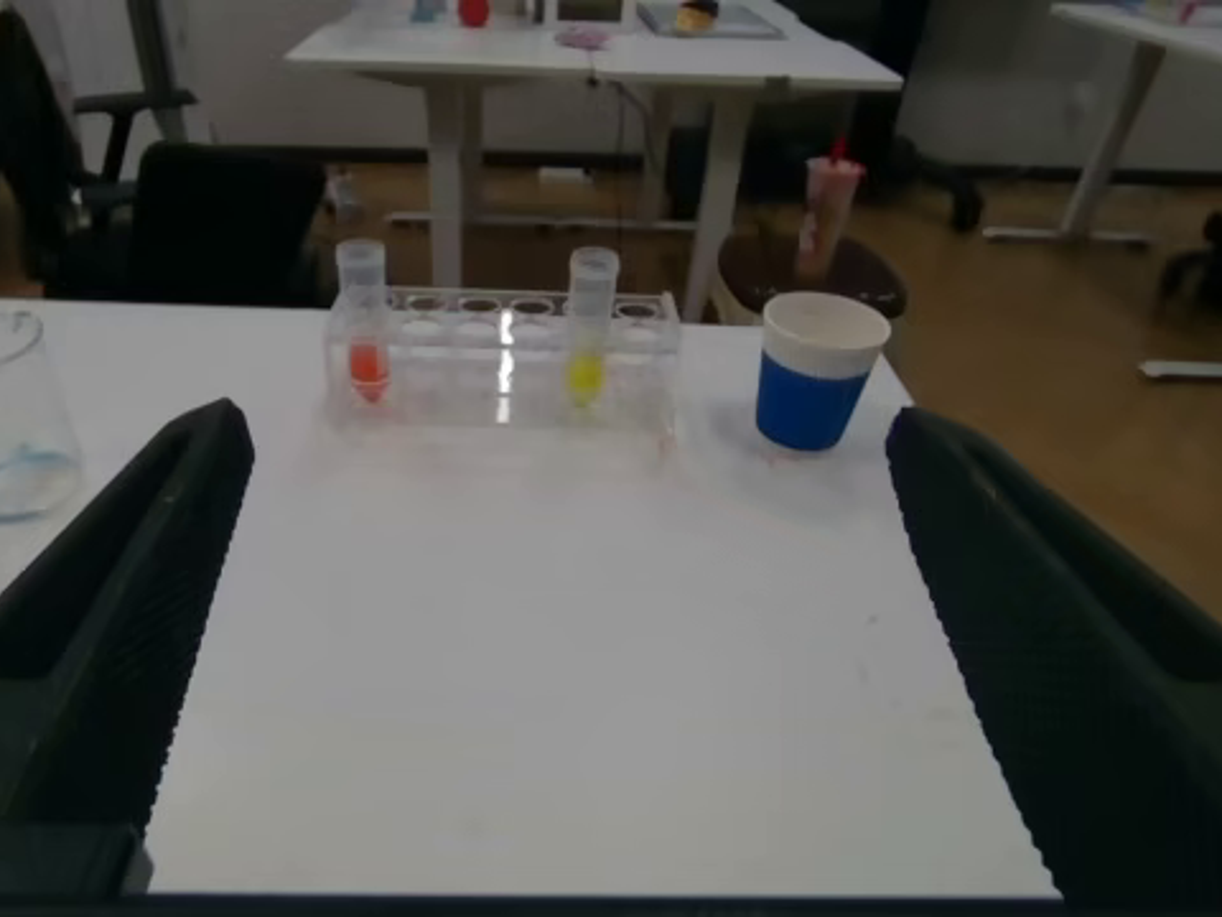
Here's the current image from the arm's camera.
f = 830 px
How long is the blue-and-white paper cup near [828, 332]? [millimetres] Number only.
100
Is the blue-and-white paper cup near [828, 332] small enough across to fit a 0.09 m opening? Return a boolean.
True
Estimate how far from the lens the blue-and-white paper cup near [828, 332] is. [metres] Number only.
0.518
